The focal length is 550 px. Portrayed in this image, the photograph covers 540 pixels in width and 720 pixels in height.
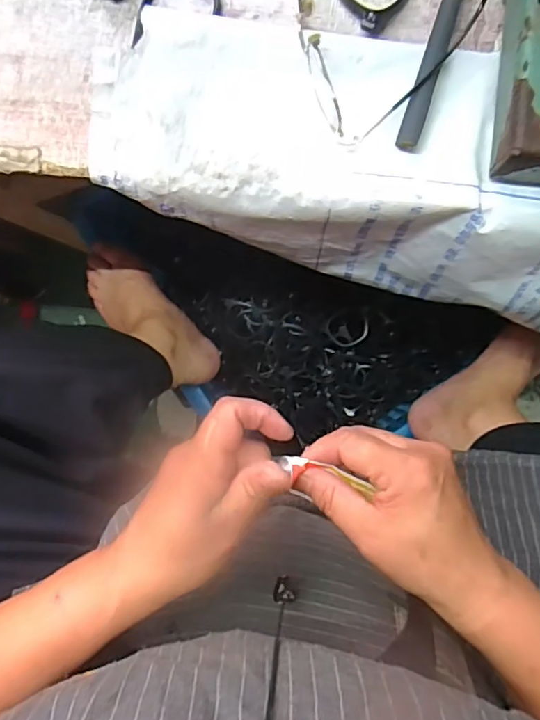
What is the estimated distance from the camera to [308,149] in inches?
12.84

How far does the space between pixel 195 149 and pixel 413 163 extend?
0.428 ft

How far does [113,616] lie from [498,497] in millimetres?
328

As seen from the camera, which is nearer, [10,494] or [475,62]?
[475,62]

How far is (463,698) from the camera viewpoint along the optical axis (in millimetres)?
239

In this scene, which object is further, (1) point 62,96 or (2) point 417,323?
(2) point 417,323

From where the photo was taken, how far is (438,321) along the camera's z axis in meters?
0.72

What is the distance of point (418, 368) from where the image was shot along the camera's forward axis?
74.2 cm

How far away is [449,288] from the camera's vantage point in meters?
0.41

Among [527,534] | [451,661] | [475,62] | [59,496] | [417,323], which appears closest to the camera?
[475,62]

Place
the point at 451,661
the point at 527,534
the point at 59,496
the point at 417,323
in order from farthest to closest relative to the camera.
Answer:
1. the point at 417,323
2. the point at 527,534
3. the point at 59,496
4. the point at 451,661

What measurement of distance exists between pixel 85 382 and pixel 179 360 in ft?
0.49

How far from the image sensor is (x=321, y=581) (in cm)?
37.6

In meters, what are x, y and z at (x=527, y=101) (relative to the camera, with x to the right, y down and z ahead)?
(0.135, -0.136, 0.279)

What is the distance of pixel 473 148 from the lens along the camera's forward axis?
1.036 feet

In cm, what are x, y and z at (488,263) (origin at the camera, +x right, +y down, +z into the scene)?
(14.2, -6.4, 35.6)

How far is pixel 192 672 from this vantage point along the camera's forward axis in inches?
9.32

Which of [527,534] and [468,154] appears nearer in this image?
[468,154]

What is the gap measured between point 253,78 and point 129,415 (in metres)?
0.28

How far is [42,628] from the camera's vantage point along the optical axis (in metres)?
0.29

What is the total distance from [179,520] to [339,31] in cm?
29.7

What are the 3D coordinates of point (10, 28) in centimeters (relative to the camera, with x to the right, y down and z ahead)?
(-16.6, -21.3, 33.9)

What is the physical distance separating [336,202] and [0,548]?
0.995 feet
